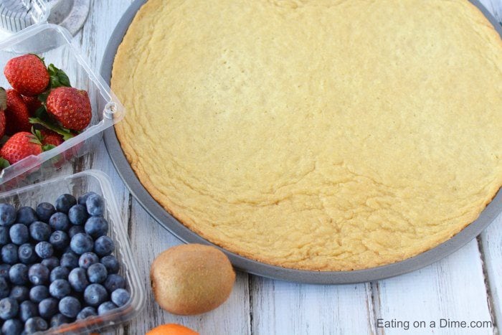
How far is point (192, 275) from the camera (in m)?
0.864
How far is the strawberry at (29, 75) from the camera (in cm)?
93.6
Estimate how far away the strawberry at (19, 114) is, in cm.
93.8
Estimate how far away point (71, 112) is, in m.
0.930
